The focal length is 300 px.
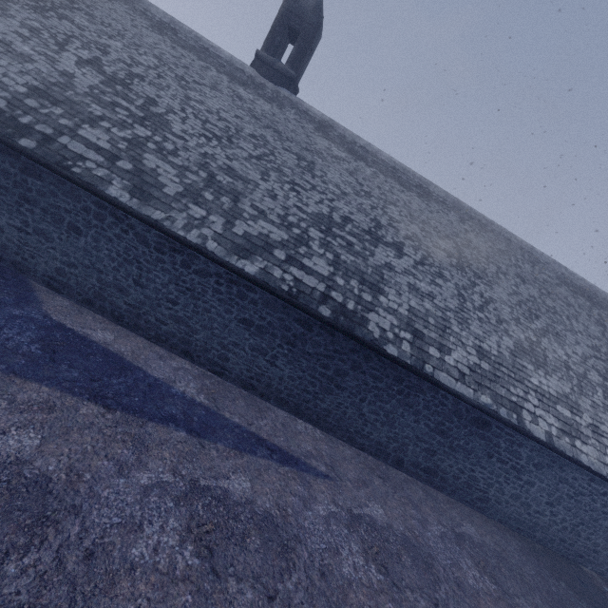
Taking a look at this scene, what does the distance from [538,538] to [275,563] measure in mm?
9463

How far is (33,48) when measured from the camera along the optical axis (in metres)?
8.45

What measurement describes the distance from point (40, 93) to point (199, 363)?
8.04 metres

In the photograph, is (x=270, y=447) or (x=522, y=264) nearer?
(x=270, y=447)

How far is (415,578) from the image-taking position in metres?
5.66

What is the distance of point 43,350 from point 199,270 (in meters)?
3.44

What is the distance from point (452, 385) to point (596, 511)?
6.24 meters

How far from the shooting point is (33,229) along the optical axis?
7.42 meters

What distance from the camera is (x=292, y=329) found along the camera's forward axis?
7.91 metres

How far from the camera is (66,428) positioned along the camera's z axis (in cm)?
471

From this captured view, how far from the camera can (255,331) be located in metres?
7.93

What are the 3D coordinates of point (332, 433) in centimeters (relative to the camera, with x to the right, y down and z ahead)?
(81, 364, 854)

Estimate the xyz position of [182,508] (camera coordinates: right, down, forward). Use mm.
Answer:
(-1812, 3062, 4547)

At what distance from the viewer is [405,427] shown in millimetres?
8484

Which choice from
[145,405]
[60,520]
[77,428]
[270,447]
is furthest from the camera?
[270,447]

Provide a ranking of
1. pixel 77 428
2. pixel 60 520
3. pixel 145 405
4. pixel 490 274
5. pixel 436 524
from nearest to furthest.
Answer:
1. pixel 60 520
2. pixel 77 428
3. pixel 145 405
4. pixel 436 524
5. pixel 490 274

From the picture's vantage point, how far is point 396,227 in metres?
10.8

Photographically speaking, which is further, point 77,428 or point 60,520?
point 77,428

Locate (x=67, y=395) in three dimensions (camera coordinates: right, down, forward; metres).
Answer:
(-4.07, 1.58, 5.24)

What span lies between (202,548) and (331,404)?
4707 millimetres

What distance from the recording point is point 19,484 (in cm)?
375

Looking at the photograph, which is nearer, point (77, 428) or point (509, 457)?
point (77, 428)

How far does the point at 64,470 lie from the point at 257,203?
23.7ft
